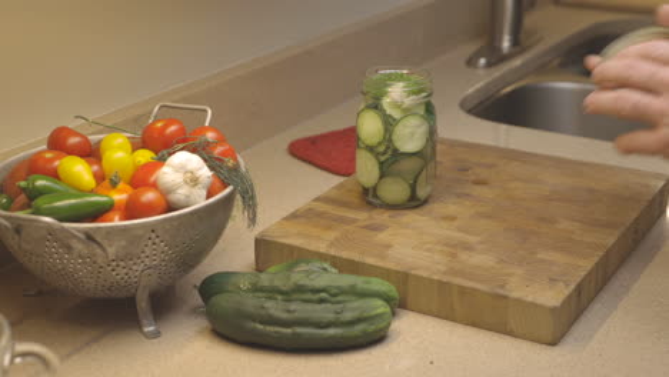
Quick check: width of the glass mason jar? No need to be exact.

0.1 m

What's the biggest dimension of the green cucumber near [299, 286]? No need to be exact.

0.2 m

Estimate how far from the lens the red trivet is. No need to be exact.

2.0 m

Please report the distance between the lens and the colander foot near [146, 307]. No need to be exact.

1.5 m

Estimate the distance that separates the green cucumber near [299, 286] and the glass mason jar near [396, 137]. No need to be exact.

0.3 m

